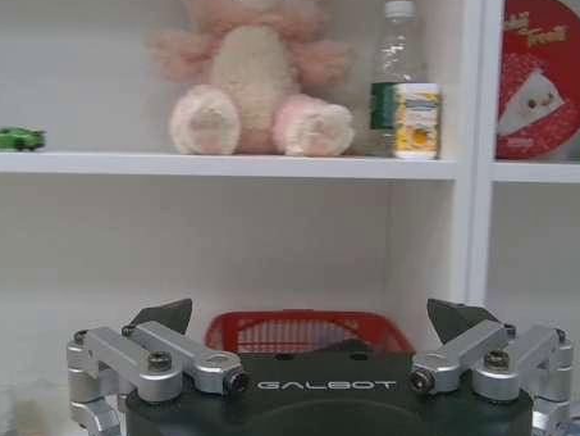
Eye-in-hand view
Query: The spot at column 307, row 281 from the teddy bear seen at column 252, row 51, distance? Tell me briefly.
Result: Just about 33.9 centimetres.
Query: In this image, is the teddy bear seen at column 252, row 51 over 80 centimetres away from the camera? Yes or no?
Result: No
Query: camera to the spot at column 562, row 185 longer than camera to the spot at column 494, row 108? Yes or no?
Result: Yes
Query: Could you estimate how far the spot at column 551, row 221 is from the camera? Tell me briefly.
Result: Looks like 76.2 centimetres.
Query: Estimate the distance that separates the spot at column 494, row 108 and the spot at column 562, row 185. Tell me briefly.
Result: Approximately 34.5 centimetres.
